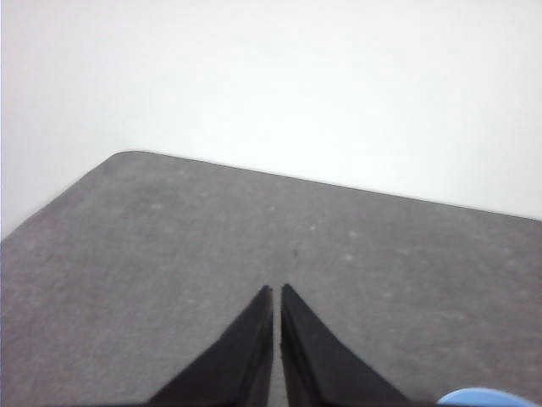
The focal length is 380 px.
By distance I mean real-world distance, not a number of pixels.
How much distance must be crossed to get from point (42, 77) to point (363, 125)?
1.940 feet

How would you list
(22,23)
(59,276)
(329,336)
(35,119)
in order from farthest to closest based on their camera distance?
1. (35,119)
2. (22,23)
3. (59,276)
4. (329,336)

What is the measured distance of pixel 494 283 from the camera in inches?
21.60

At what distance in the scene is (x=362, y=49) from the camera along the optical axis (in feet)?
2.19

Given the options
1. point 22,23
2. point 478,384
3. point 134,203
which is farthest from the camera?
point 22,23

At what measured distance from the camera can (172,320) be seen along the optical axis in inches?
14.94

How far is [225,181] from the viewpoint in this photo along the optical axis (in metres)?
0.71

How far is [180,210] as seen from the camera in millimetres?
580

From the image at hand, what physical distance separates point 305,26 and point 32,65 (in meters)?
0.49

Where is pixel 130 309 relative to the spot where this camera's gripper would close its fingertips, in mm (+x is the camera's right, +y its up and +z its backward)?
(-146, -75, -259)

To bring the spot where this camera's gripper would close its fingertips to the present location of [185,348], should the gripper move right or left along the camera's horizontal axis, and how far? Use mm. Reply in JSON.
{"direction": "left", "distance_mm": 85}

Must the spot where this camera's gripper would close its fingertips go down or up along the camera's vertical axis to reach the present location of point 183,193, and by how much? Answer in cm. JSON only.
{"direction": "up", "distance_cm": 4.7}

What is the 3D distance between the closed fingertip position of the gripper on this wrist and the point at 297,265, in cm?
38.4

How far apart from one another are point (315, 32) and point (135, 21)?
30.7cm

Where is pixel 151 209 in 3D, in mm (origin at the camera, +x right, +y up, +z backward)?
(-186, -9, -568)

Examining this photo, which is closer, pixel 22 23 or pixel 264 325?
pixel 264 325

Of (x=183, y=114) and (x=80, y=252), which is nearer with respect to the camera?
(x=80, y=252)

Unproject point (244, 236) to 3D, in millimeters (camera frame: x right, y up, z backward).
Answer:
(-47, -46, -546)

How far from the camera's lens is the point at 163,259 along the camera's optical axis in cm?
46.6

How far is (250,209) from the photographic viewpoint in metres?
0.62

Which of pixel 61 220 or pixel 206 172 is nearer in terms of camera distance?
pixel 61 220

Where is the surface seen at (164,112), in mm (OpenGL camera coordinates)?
(-211, 172, -721)

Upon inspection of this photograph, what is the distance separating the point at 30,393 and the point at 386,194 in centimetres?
66.4

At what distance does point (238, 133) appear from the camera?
0.74 metres

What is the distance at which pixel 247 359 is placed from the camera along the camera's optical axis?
8.0 cm

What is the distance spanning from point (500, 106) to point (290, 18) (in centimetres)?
41.3

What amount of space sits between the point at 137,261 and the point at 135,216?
10.9cm
